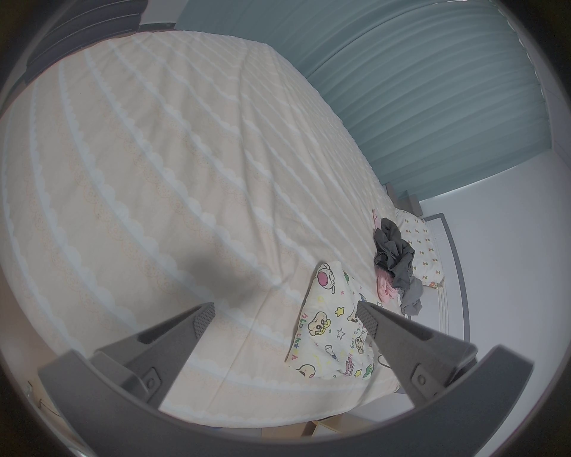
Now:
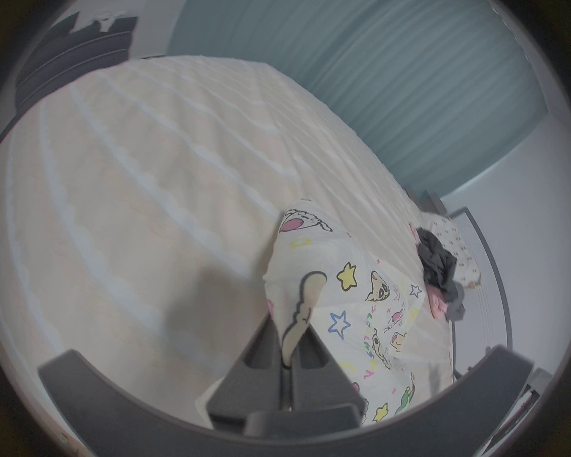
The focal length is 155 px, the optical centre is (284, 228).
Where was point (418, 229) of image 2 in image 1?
[383, 219]
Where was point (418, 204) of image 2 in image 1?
[394, 202]
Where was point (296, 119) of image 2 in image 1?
[269, 95]
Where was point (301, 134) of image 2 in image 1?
[266, 107]
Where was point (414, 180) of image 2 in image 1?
[396, 179]
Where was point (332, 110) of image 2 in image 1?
[326, 96]
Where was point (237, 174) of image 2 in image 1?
[191, 125]
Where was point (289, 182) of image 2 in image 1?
[232, 137]
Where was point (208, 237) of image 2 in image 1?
[159, 157]
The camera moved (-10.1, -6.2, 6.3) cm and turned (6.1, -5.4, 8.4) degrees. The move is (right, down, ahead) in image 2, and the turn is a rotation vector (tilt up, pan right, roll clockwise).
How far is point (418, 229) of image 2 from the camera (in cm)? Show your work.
Same point in image 1: (383, 219)
Lens distortion: too large to triangulate
Depth by eye ≈ 66.8 cm
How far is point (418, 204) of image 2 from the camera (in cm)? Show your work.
Same point in image 1: (394, 202)
Lens distortion: too large to triangulate
Depth by eye ≈ 128.2 cm
